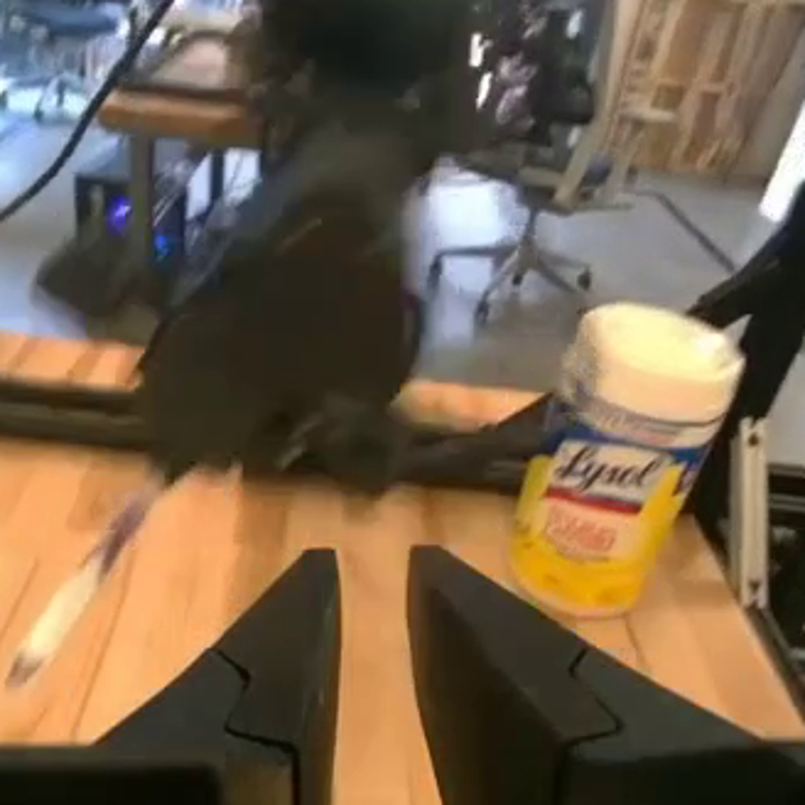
forward distance from the fingertips along the gripper's pointing direction to the Lysol wipes canister seen at (x=654, y=369) (cm): 37.9
L/R of the Lysol wipes canister seen at (x=654, y=369) w.r.t. gripper: right
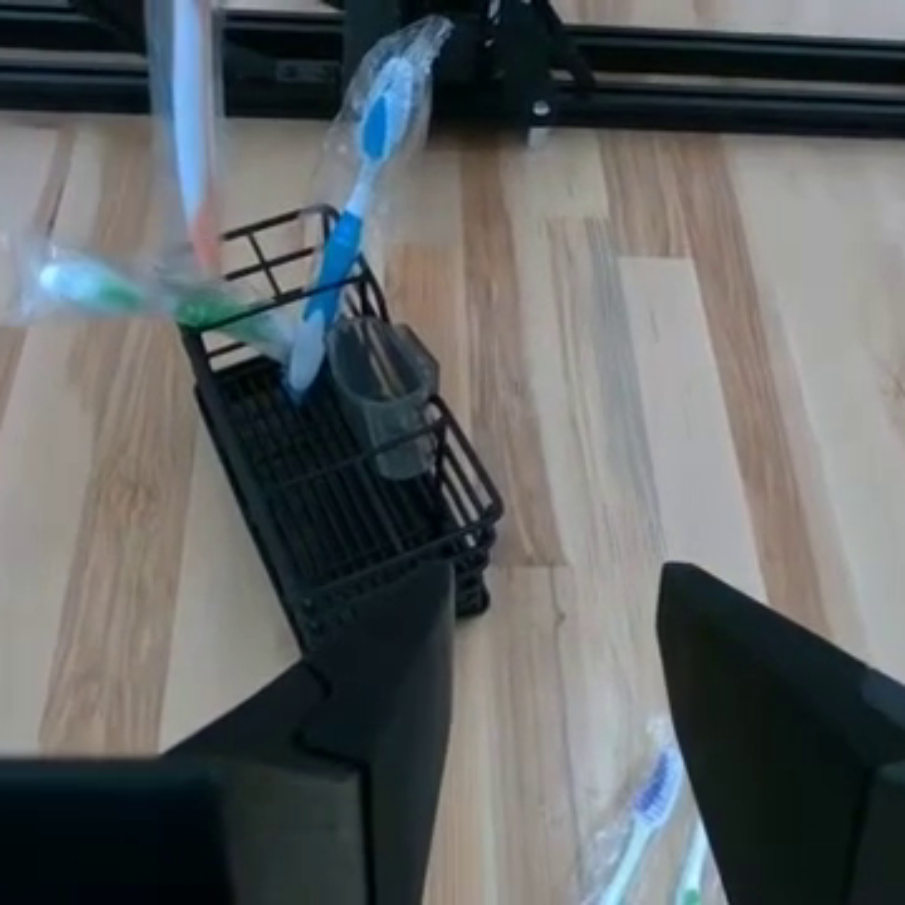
forward distance from the fingertips along the gripper's pointing direction to the toothbrush seen at (x=383, y=129) (cm): 17.1
L/R of the toothbrush seen at (x=383, y=129) w.r.t. gripper: left
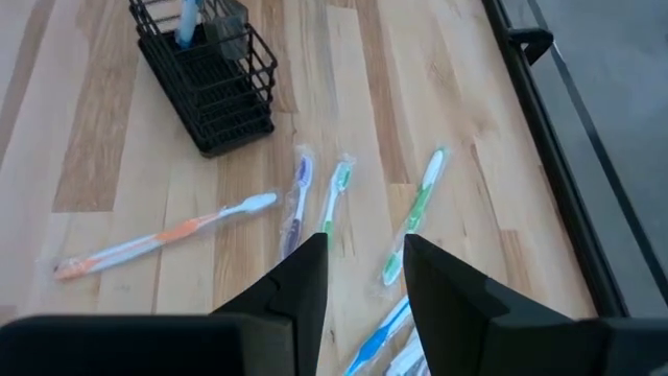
forward distance from the fingertips along the gripper's pointing direction to the pale toothbrush seen at (x=75, y=266) (cm): 13.4
L/R of the blue-and-white toothbrush seen at (x=400, y=313) w.r.t. gripper: right
